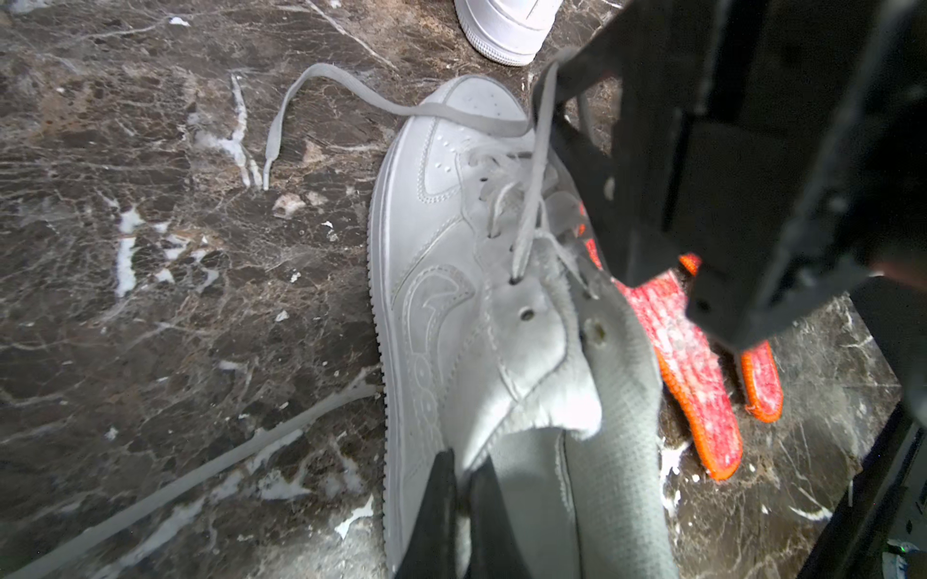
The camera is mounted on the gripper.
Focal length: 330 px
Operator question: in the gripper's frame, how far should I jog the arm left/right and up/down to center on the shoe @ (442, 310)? left by 0.005 m and up by 0.025 m
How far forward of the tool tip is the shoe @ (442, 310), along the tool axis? 0.040 m
